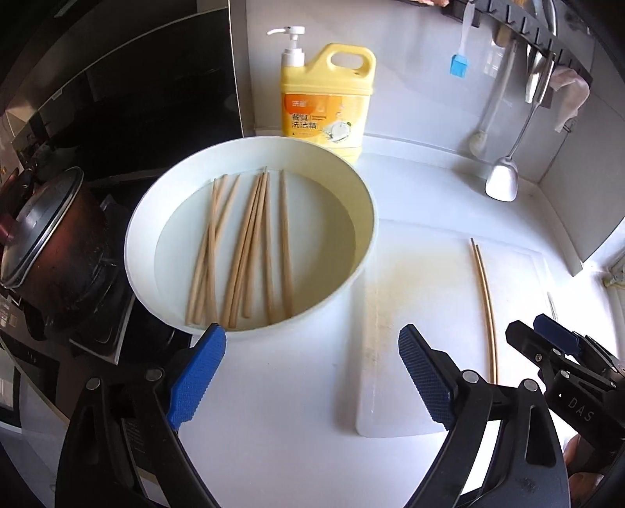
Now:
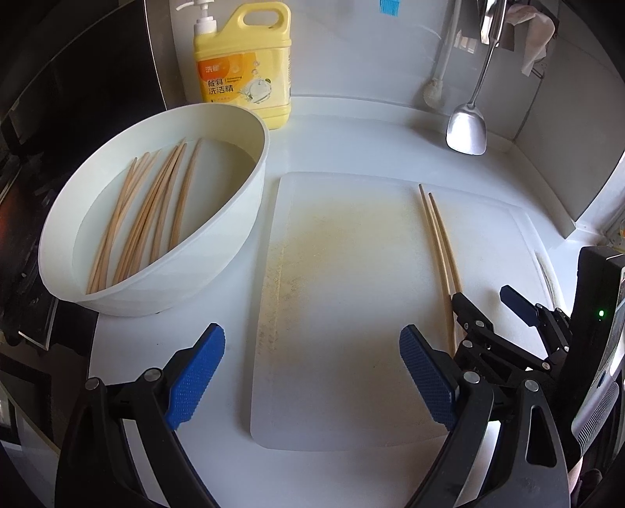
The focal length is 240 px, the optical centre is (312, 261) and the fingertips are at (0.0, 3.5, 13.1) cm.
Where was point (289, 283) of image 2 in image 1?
[383, 316]
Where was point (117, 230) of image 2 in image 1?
[216, 252]
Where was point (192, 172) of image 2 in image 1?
[286, 205]
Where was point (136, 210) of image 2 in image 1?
[234, 234]
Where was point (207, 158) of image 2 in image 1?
[294, 192]
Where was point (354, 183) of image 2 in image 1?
[423, 234]
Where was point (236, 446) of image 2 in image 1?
[331, 442]
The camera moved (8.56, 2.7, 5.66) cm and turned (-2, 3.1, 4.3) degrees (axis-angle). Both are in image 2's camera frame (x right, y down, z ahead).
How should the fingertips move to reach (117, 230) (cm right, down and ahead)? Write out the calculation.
Match in image 1: (216, 252)
Lens distortion: too large to triangulate
Estimated depth ≈ 19.8 cm
Right of the camera ≈ -21.5 cm
Down from the camera ≈ -3.4 cm
From the fingertips = (right, down, depth) - fingertips = (-21.5, -3.4, 19.8) - (0.0, 3.5, 13.1) = (-21.5, -6.9, 6.7) cm
Would closing now pinch that exact spot? no
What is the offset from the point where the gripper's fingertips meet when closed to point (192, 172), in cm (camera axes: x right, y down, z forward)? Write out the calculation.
Match in image 1: (286, 205)
Lens distortion: too large to triangulate
Estimated depth ≈ 24.6 cm
Right of the camera ≈ -14.3 cm
Down from the camera ≈ -10.5 cm
From the fingertips = (right, down, depth) - fingertips = (-14.3, -10.5, 24.6) - (0.0, 3.5, 13.1) = (-14.3, -14.0, 11.5) cm
Would closing now pinch that exact spot? no
